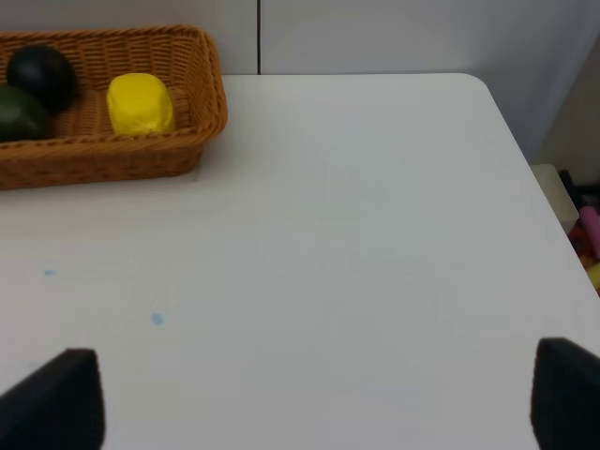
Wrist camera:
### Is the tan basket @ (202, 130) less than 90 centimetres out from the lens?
Yes.

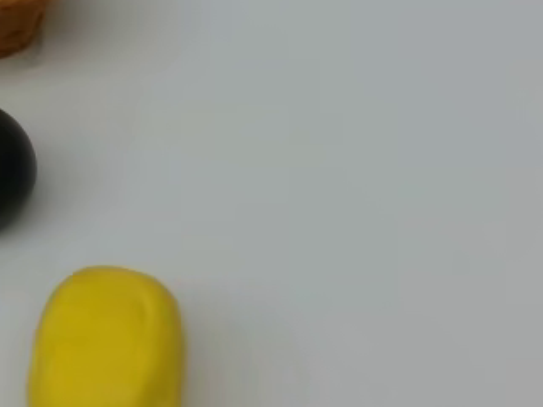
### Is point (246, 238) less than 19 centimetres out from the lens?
No.

